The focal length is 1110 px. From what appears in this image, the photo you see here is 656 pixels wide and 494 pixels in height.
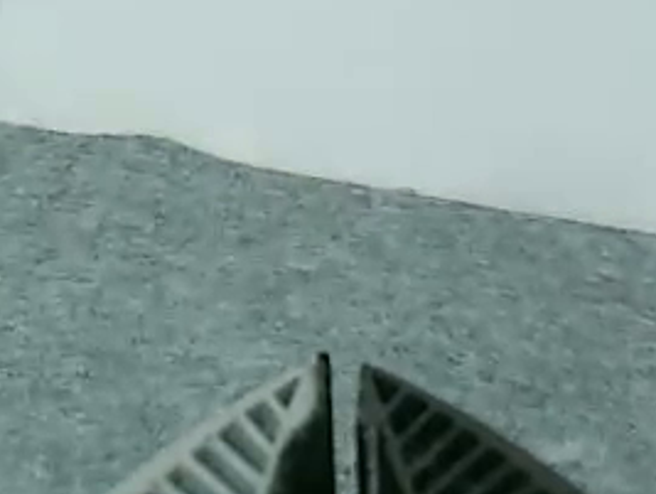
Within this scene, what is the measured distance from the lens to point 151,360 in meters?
0.34

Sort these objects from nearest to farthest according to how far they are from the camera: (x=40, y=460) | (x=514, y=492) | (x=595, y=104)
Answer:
(x=514, y=492)
(x=40, y=460)
(x=595, y=104)

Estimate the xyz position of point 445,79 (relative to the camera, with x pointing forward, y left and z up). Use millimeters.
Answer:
(455, -49, 69)

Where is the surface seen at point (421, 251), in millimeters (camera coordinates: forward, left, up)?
(388, -33, -2)

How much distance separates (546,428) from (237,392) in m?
0.09

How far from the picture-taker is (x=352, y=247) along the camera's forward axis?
0.39 meters

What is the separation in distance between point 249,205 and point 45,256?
0.236 feet

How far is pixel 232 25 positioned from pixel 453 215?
128mm

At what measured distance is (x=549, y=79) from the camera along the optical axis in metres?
0.45

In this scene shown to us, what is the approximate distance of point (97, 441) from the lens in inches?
12.34

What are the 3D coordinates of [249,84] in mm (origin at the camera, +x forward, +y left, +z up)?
(471, 33, 68)

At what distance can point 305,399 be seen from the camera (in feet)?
0.40

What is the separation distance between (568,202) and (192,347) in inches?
7.72

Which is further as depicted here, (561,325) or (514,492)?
(561,325)

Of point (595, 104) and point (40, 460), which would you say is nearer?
point (40, 460)

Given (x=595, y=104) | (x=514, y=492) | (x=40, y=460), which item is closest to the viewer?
(x=514, y=492)

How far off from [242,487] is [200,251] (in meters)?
0.27

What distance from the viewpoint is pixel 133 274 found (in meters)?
0.37

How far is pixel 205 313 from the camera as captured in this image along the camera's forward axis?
35.6 centimetres

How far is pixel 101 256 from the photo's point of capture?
371 mm

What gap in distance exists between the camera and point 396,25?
448mm

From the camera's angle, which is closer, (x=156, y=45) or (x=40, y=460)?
(x=40, y=460)

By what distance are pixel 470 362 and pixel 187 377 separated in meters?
0.09
